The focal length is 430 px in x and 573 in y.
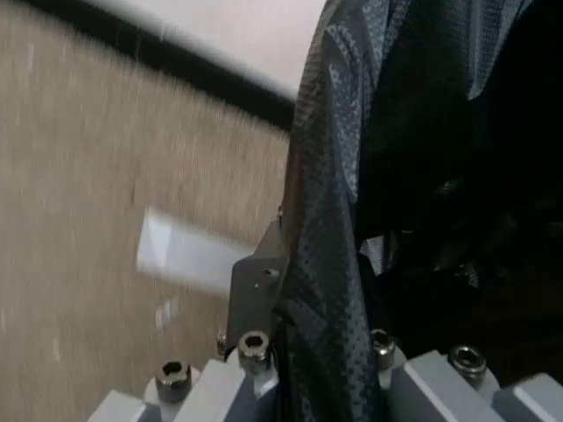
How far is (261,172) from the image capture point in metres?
0.540

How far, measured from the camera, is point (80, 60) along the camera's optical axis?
481mm

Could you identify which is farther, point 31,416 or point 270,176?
point 270,176

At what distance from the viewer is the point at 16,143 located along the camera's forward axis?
41.4 centimetres

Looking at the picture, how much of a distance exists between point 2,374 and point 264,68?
378 millimetres

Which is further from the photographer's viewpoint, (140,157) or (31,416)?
(140,157)

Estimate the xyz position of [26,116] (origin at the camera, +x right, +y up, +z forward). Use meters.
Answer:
(-0.266, 0.074, 0.430)

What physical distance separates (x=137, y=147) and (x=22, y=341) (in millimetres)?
193

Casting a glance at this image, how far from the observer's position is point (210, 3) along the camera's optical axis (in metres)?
0.495

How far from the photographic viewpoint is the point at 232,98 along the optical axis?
55.6 cm

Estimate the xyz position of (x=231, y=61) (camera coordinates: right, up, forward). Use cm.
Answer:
(-6.4, 14.2, 53.9)

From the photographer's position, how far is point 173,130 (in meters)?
0.505

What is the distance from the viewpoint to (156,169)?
477 millimetres

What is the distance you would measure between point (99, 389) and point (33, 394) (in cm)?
5.2

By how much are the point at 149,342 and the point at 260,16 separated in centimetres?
30.2

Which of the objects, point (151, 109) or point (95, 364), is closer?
point (95, 364)

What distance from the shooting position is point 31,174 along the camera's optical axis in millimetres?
411

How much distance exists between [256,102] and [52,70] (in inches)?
9.36

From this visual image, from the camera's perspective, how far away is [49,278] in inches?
15.09

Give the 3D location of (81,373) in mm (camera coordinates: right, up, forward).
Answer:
(-177, -108, 368)

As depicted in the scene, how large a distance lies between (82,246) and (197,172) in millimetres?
146
